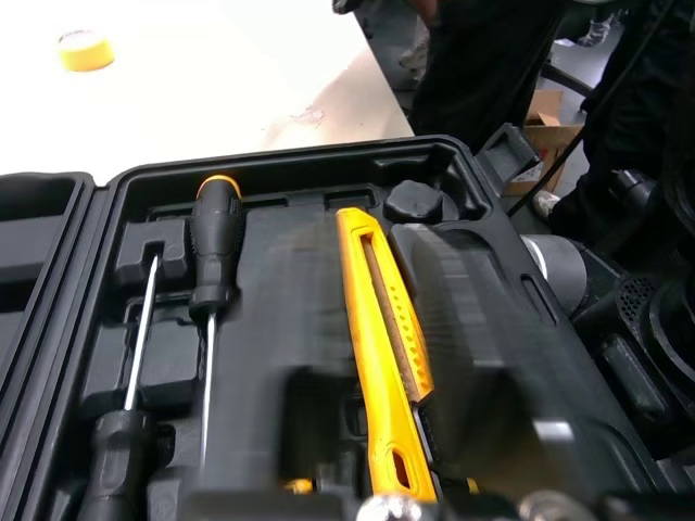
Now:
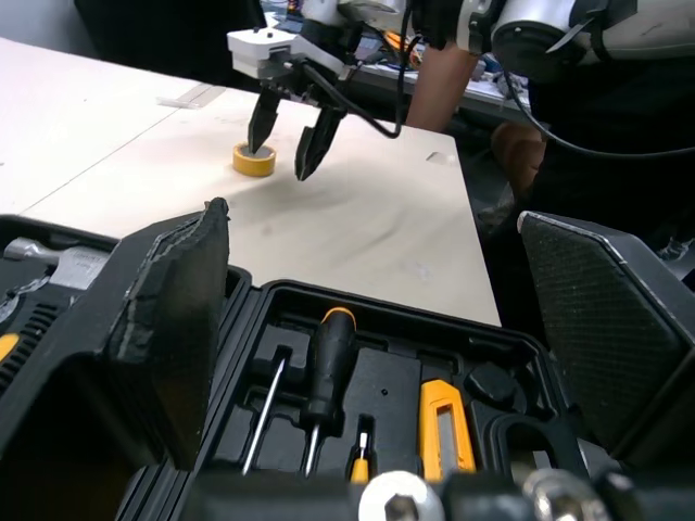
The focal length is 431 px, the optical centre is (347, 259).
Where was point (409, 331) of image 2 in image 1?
[307, 177]
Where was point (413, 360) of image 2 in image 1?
[317, 207]
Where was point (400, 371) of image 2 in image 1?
[303, 223]
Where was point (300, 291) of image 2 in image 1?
[161, 174]
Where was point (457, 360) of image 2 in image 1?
[372, 192]
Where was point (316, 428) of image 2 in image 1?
[211, 318]
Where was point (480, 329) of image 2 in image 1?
[387, 146]
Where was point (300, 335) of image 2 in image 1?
[172, 223]
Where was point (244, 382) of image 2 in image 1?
[112, 299]
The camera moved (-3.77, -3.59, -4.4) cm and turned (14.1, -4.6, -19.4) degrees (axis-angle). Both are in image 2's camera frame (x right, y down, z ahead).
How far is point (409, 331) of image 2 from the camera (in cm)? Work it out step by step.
Match in image 1: (307, 177)
Lens distortion: small
Corrected for the turn = (307, 177) rotated by (-14.1, 4.6, 19.4) degrees = (353, 280)
Disparity in x = 353 - 409 = -56 px
Pixels from centre = 353 - 347 = 6 px
Depth = (focal length × move right - pixels from centre × move ahead) / disparity = (431 × (-3.77) - 6 × (-4.4)) / (-56) = (-1624.87 - (-26.4)) / (-56) = -1598.47 / (-56) = 28.5 cm
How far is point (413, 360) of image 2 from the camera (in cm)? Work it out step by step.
Match in image 1: (317, 207)
Lens distortion: small
Corrected for the turn = (317, 207) rotated by (-14.1, 4.6, 19.4) degrees = (352, 310)
Disparity in x = 352 - 413 = -61 px
Pixels from centre = 352 - 347 = 5 px
Depth = (focal length × move right - pixels from centre × move ahead) / disparity = (431 × (-3.77) - 5 × (-4.4)) / (-61) = (-1624.87 - (-22)) / (-61) = -1602.87 / (-61) = 26.3 cm
